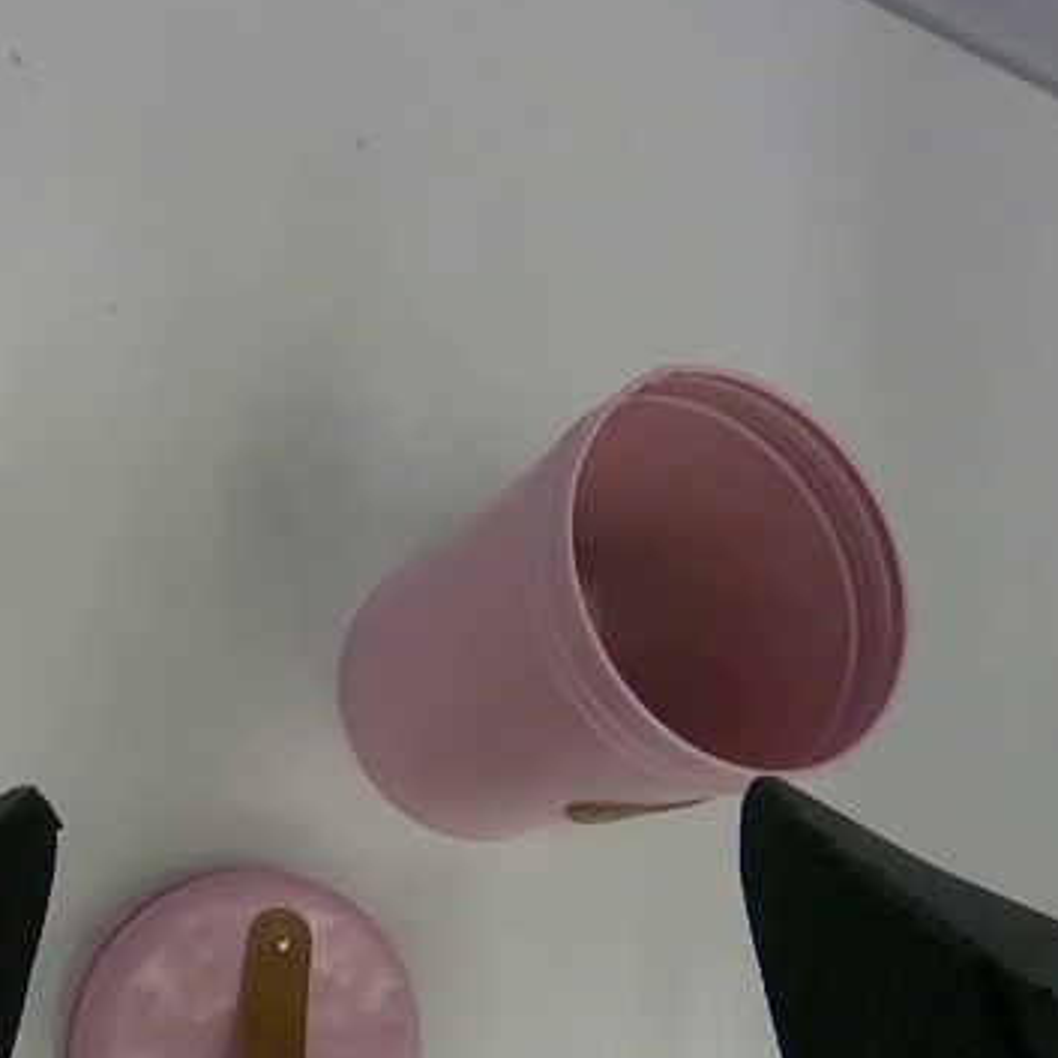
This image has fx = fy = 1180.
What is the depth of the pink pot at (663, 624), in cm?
37.1
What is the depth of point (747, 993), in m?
0.44
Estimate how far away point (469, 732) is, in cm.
33.4
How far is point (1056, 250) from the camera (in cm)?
60.5
